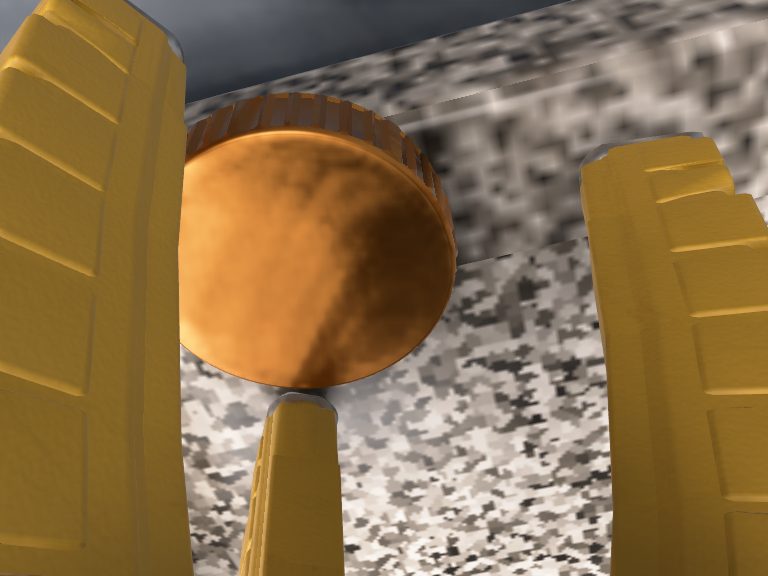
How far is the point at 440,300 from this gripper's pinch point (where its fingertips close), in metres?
0.019

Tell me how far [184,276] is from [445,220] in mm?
48

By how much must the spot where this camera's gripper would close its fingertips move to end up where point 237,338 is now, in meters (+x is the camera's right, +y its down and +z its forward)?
(-0.023, 0.017, 0.004)

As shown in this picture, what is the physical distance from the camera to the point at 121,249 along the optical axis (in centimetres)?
7.2

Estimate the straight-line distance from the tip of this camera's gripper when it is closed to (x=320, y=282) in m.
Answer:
0.010

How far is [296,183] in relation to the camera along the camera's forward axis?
0.120 meters

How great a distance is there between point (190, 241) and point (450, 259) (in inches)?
1.80

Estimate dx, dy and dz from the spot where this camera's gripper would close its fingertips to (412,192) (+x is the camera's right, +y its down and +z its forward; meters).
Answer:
(0.010, -0.008, -0.013)

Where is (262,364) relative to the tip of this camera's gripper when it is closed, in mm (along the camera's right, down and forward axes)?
(-19, 23, 8)

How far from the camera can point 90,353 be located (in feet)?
0.199

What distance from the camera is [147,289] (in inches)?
2.89

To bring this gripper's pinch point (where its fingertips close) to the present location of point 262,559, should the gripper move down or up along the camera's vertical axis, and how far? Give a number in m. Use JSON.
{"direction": "down", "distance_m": 0.052}

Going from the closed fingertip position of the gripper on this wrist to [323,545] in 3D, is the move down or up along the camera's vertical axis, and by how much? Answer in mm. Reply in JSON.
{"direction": "down", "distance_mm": 52}

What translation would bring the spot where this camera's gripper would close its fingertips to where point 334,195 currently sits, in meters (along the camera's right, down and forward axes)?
(-0.003, -0.008, -0.014)

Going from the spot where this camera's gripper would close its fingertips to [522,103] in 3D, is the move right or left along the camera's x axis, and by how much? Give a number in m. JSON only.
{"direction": "right", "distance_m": 0.030}

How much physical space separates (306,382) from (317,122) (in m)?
0.055

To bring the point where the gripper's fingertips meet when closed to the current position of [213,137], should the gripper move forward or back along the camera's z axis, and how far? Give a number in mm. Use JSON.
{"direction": "back", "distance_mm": 18}

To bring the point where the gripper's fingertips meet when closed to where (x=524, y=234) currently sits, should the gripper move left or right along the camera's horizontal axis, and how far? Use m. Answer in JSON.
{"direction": "right", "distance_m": 0.033}

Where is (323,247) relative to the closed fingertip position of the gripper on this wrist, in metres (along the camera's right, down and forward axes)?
(-0.005, 0.001, -0.007)

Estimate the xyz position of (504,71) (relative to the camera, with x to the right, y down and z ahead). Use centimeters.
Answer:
(2.2, -4.0, 13.3)
